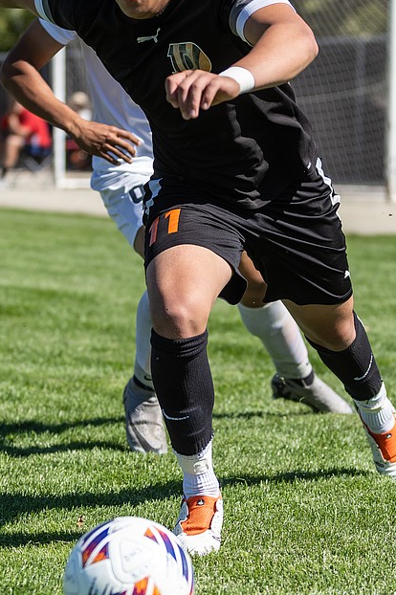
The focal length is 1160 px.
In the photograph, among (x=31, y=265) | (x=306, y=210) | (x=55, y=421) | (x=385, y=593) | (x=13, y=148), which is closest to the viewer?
(x=385, y=593)

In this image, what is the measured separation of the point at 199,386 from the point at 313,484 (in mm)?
969

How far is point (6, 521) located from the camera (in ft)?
12.4

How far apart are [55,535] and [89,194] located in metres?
17.5

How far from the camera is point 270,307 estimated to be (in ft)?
16.5

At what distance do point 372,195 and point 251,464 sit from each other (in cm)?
1544

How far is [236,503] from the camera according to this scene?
3990 millimetres

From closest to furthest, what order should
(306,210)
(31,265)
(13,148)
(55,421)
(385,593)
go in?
(385,593) < (306,210) < (55,421) < (31,265) < (13,148)

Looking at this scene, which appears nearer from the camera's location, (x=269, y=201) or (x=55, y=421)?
(x=269, y=201)

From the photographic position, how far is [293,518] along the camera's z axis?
3834mm

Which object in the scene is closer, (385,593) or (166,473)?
(385,593)

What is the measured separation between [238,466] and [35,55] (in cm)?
176

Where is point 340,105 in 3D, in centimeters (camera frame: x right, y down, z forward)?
(267, -360, 2172)

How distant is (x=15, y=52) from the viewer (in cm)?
445

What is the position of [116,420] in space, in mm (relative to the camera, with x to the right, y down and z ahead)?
(-372, 557, 5313)

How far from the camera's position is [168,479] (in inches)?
171

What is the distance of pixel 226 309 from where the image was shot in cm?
881

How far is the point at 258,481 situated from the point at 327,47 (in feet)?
59.9

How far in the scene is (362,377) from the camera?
165 inches

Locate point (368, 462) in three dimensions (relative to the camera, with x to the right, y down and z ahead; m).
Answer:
(0.67, 0.64, 4.59)

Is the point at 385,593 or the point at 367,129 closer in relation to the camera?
the point at 385,593

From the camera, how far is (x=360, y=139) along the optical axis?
2177cm

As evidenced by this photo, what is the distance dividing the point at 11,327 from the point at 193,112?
17.1 ft
